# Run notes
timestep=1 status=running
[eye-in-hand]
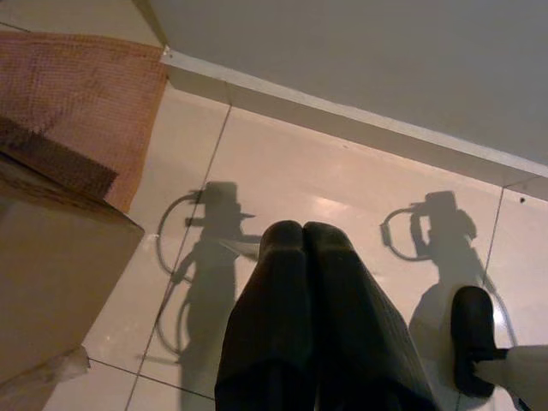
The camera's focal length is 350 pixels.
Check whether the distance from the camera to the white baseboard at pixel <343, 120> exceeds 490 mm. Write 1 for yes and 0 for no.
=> 1
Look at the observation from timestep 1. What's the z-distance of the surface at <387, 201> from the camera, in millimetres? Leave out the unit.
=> 681
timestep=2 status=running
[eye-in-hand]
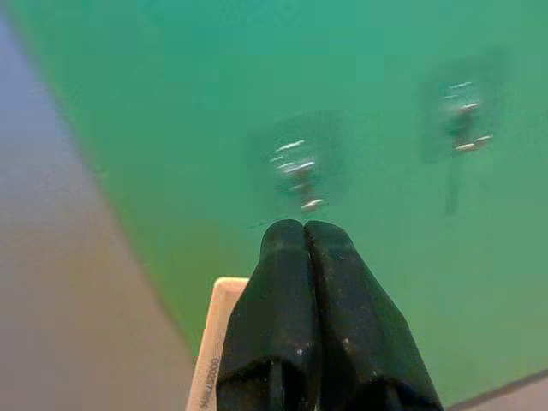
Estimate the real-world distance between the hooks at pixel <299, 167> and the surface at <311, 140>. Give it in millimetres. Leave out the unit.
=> 16
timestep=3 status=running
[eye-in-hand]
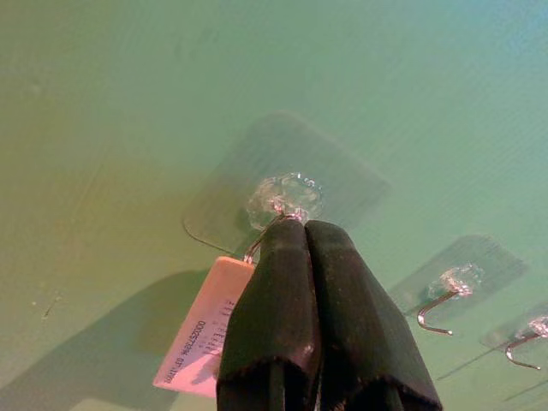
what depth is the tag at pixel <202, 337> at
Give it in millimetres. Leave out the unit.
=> 134
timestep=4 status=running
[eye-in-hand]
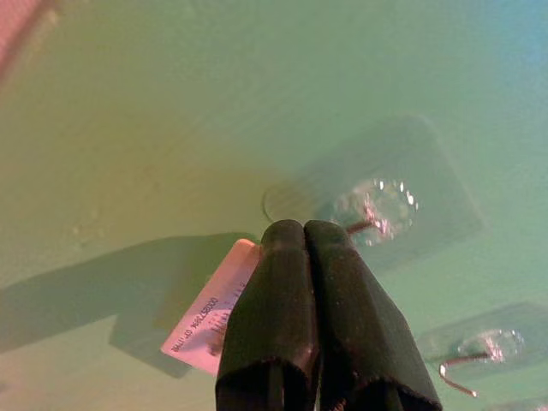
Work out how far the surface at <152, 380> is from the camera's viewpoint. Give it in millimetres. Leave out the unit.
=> 190
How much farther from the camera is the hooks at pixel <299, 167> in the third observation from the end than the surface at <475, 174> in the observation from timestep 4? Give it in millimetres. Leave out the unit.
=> 93
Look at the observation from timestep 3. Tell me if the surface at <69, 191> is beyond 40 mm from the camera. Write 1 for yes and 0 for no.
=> 1
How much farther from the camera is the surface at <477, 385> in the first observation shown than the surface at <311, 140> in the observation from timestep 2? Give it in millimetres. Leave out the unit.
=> 405
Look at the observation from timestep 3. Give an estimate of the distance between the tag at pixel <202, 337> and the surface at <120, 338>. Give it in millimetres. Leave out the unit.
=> 46
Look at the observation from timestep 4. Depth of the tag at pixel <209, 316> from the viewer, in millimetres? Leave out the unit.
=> 137
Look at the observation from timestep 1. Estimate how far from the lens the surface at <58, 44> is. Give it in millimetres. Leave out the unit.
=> 657
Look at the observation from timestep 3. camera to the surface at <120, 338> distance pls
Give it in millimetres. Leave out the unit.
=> 154
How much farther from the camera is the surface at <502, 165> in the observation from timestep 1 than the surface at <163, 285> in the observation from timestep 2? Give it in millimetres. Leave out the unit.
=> 392
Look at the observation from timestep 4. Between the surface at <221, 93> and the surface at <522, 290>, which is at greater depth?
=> surface at <522, 290>
